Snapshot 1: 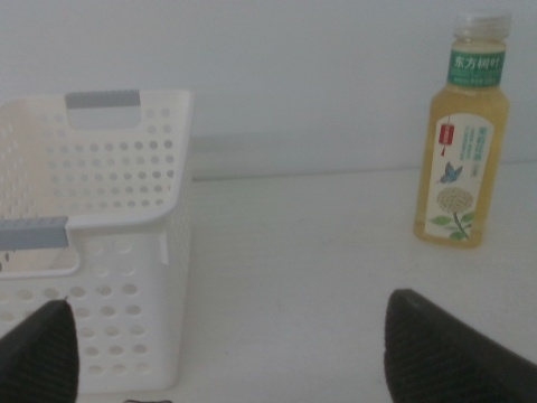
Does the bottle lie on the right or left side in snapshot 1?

Right.

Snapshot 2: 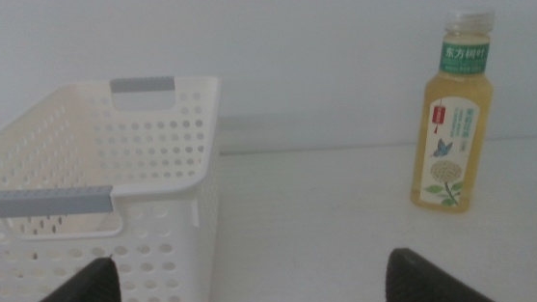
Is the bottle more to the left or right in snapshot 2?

Right.

